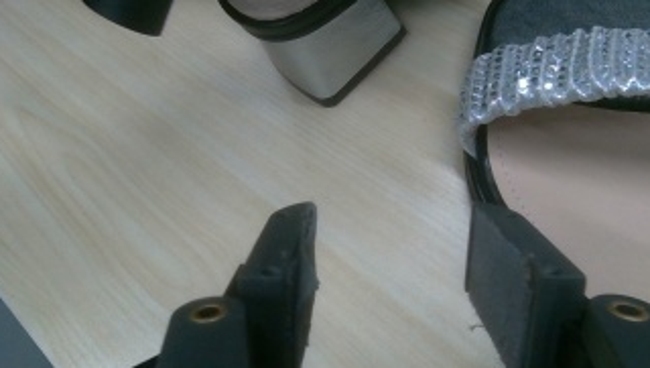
Q: What's the z-distance of point column 256, row 120 from the camera? Roughly is fine.
A: 8 inches, roughly.
Q: Range to point column 429, row 354? Roughly is fine.
A: Approximately 6 inches.
Q: From this vantage point, how far off is point column 470, row 196? Roughly is fine.
A: Roughly 6 inches from the viewpoint.
Q: Depth of point column 586, row 145 from the viewer? Roughly is fine.
A: Roughly 6 inches.
Q: How far into the scene is point column 362, row 39, counting from the camera? Roughly is fine.
A: About 7 inches from the camera.
